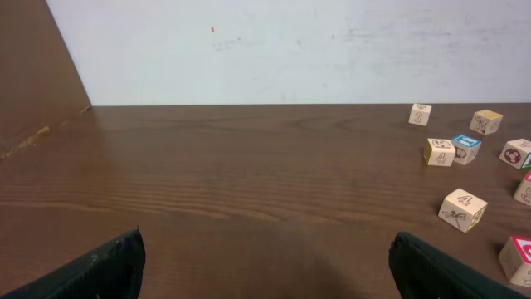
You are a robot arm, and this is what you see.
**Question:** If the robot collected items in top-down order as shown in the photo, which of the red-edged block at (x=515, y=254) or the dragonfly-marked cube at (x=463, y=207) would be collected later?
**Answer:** The red-edged block.

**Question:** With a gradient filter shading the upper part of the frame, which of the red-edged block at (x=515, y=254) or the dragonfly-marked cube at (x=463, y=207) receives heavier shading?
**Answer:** The dragonfly-marked cube.

